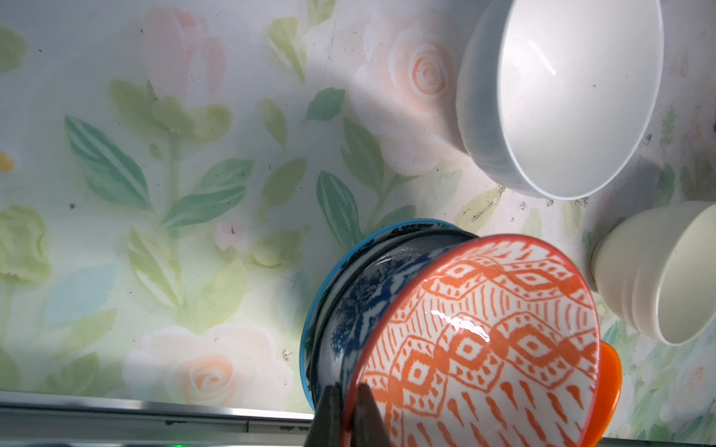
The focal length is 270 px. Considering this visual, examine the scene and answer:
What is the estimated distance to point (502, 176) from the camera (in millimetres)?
156

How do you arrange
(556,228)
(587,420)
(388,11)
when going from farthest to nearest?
(556,228)
(388,11)
(587,420)

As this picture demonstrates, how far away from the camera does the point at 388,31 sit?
17.1cm

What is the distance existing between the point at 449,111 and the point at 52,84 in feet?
0.715

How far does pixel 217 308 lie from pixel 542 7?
256 mm

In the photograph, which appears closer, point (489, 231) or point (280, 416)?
point (280, 416)

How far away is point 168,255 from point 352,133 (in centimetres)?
12.7

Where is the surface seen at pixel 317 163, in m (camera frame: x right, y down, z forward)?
(-0.026, -0.034, 0.169)

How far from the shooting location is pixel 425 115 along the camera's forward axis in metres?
0.189

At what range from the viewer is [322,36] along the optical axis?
15.9 centimetres

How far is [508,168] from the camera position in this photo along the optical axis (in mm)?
146

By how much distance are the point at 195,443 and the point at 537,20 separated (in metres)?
0.335

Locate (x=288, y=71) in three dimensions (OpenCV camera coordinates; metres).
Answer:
(-0.040, -0.081, 0.155)

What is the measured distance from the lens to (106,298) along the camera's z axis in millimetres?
139

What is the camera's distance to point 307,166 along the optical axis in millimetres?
167

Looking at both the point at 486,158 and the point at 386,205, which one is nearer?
the point at 486,158

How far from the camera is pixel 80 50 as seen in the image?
12.3cm

